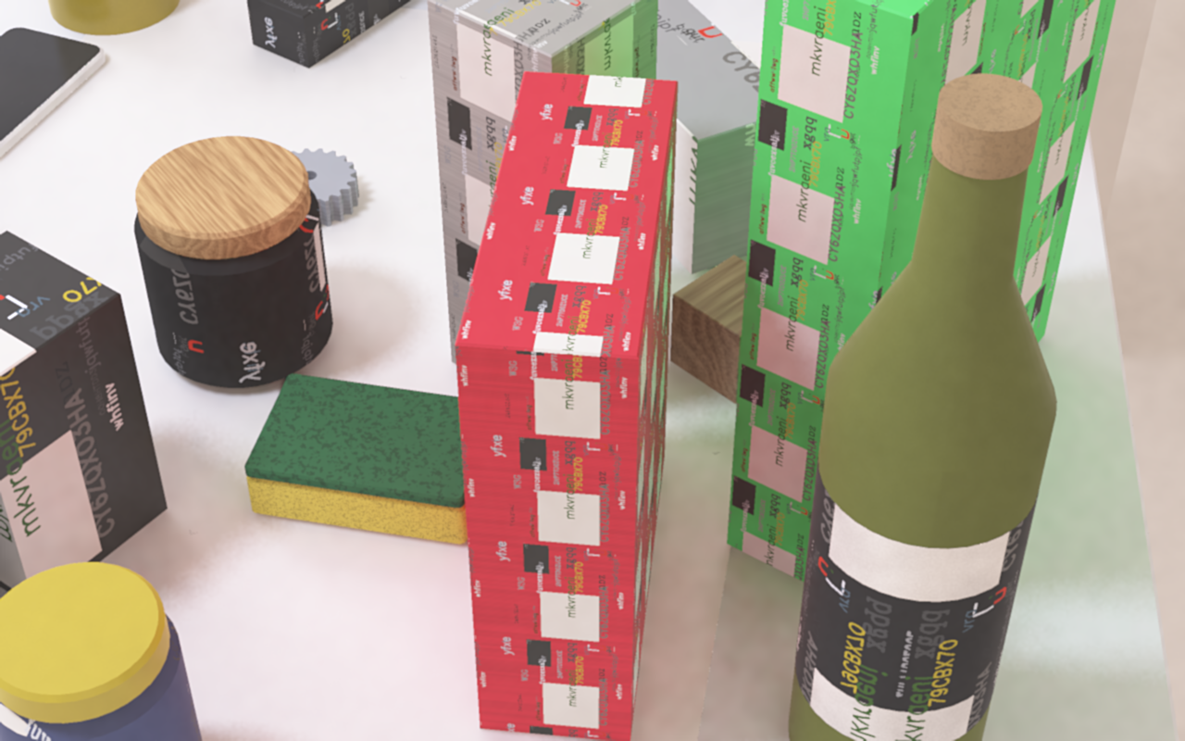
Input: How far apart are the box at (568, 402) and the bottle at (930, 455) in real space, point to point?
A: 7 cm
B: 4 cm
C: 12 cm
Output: C
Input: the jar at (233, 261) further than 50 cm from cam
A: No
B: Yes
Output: B
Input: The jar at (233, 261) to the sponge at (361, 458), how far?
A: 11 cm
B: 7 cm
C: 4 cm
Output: A
